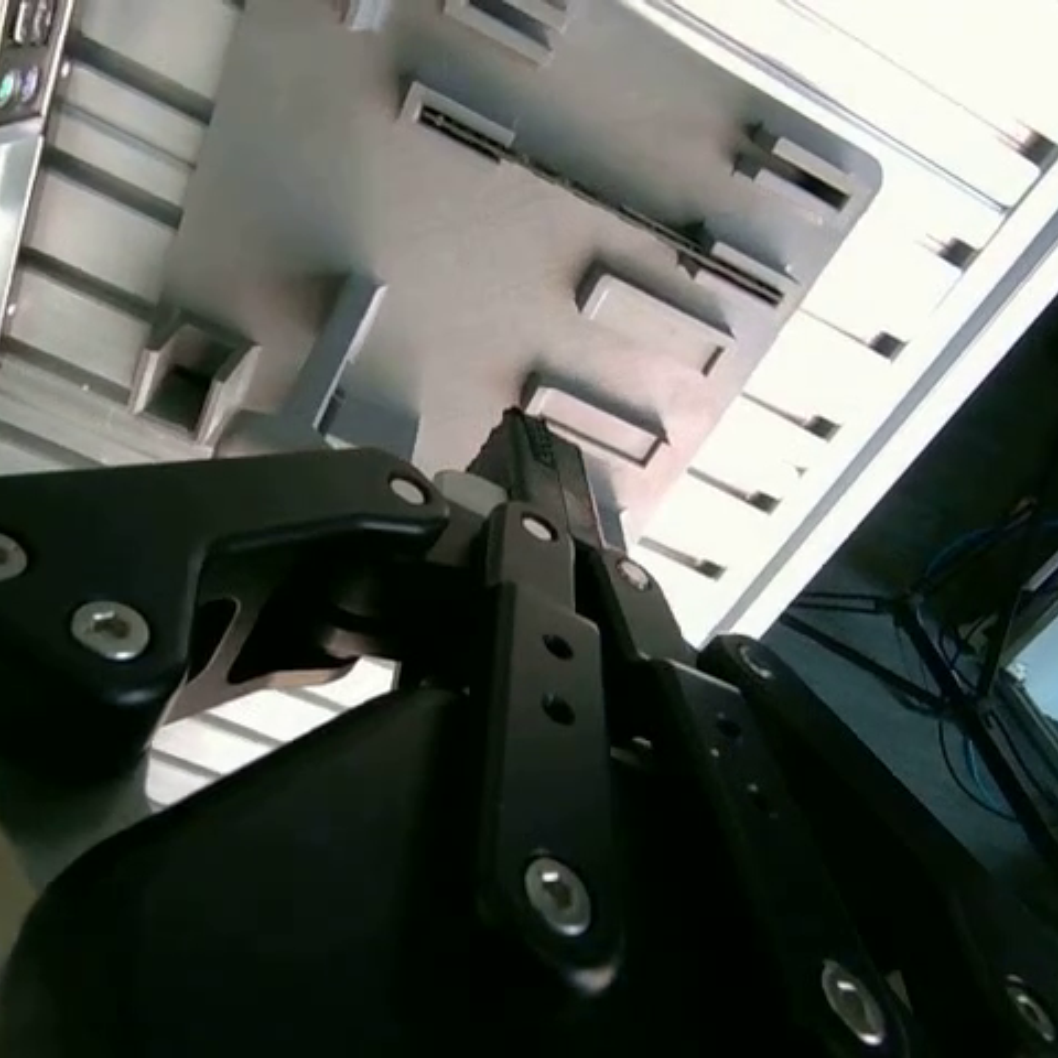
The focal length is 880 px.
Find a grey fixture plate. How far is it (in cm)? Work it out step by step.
Location: (320, 186)
Endpoints: (213, 126), (778, 326)
Apparent span = sqrt((778 - 213)^2 + (326 - 126)^2) = 599 px
Real span: about 21.5 cm
Depth = focal length * real span / apparent span = 880 * 21.5 / 599 = 31.6 cm
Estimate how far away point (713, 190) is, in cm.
30.2
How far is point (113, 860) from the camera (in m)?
0.061
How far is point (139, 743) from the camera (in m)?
0.076
